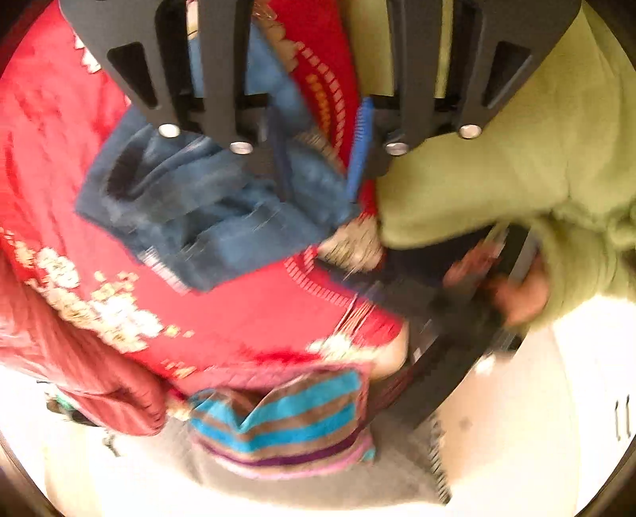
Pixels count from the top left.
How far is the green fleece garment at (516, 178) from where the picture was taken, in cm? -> ~14.6 cm.
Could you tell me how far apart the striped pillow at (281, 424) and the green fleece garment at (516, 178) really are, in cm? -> ~68.7 cm.
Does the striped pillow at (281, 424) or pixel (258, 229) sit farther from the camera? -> The striped pillow at (281, 424).
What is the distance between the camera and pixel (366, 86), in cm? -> ~15.3 cm.
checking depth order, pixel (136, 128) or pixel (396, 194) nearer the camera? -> Pixel (136, 128).
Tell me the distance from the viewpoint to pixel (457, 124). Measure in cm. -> ~6.2 cm.
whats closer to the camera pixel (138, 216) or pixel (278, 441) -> Pixel (138, 216).
